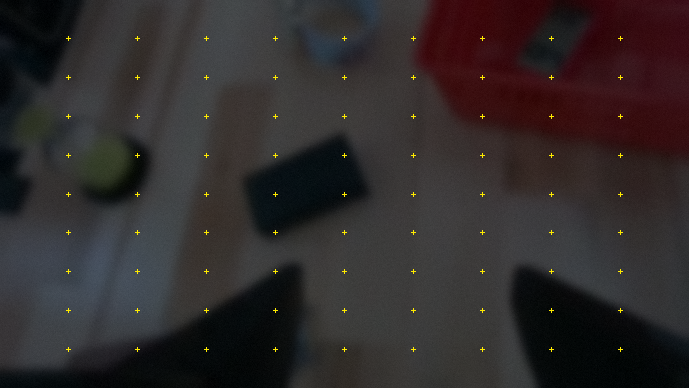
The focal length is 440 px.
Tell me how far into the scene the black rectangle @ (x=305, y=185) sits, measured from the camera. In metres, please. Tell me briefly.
Approximately 0.232 m.

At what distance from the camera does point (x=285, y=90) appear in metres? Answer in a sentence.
It's roughly 0.278 m from the lens.

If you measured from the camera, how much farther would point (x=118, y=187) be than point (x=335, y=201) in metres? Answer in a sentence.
It's 0.045 m deeper.

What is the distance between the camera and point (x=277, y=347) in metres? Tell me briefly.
Close to 0.085 m.

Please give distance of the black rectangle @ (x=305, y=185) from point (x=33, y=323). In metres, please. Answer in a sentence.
My estimate is 0.182 m.

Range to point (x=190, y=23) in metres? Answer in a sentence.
The camera is 0.321 m from point (x=190, y=23).

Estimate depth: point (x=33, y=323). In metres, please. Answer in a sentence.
I'd say 0.262 m.

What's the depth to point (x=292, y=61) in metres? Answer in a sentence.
I'd estimate 0.285 m.

